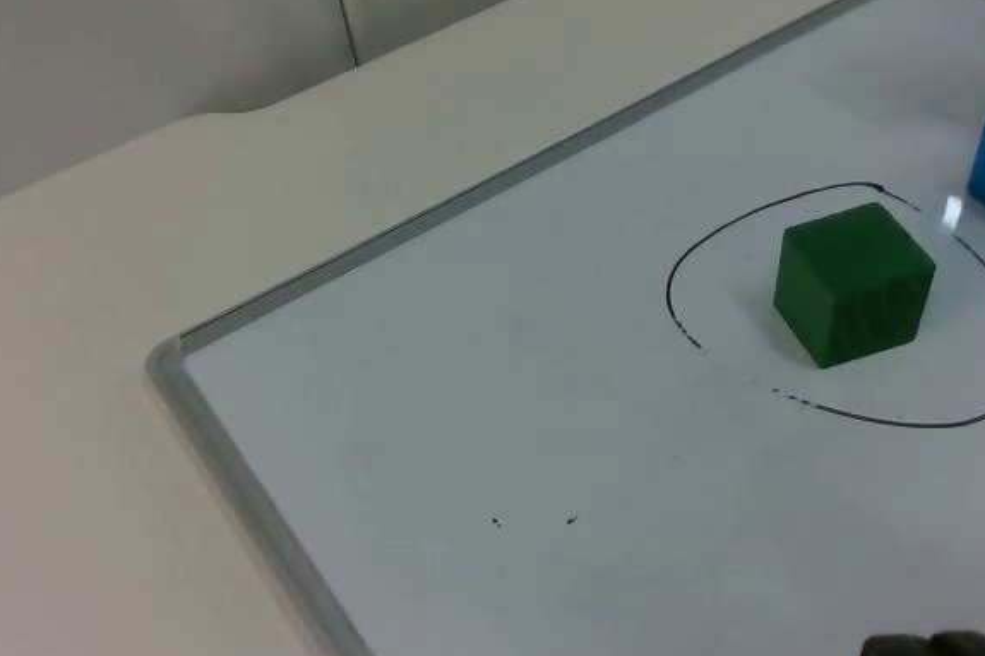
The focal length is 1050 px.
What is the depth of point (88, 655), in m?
0.44
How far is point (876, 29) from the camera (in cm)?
68.2
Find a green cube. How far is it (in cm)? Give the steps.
Location: (853, 281)
Edge pixels: (777, 307), (931, 259)
Apparent size = √((931 − 777)² + (307 − 259)²) = 161 px
Physical size ≈ 7.2 cm
Depth = focal length × physical size / apparent size = 1050 × 7.2 / 161 = 47.0 cm
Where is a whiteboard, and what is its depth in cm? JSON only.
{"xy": [595, 538], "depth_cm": 45.1}
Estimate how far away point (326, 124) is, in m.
0.69
